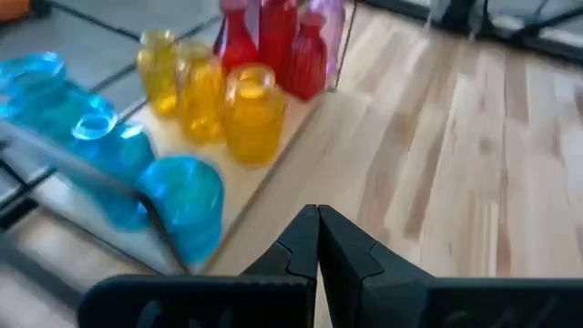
Does the yellow vase near (256, 99) have a width larger than 0.9in? True or false?

true

Need to know how long the yellow vase near (256, 99) is before moving on. Use inches. No need to be exact.

4in

How far away does the yellow vase near (256, 99) sit from the point where this was shot in inches? No need to be exact.

11in

